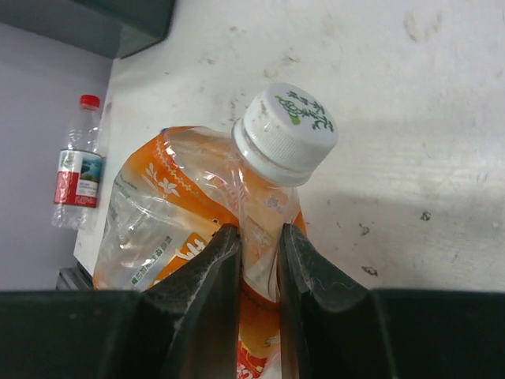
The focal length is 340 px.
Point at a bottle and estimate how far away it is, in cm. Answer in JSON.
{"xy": [80, 159], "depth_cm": 55.0}
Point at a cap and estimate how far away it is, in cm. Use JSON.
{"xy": [285, 132], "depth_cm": 10.3}
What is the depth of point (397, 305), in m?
0.032
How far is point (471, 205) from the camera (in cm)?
16.5
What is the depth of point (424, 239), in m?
0.179
